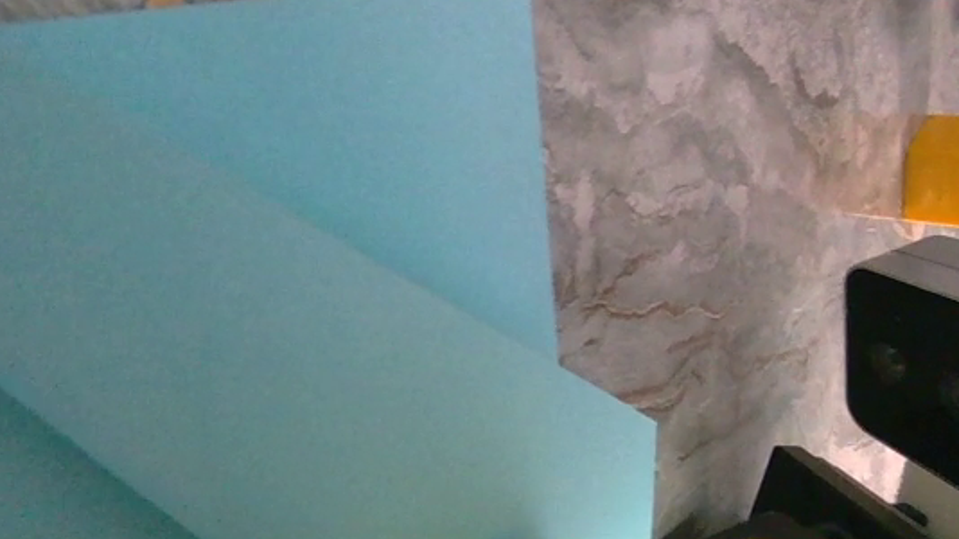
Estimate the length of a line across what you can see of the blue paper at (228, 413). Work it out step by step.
True size ≈ 2.7 cm
Endpoints: (169, 513), (335, 238)
Size in pixels = √((335 - 169)² + (513 - 238)²) = 321 px
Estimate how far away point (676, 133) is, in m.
0.134
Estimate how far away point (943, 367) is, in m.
0.135
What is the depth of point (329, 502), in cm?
6.7
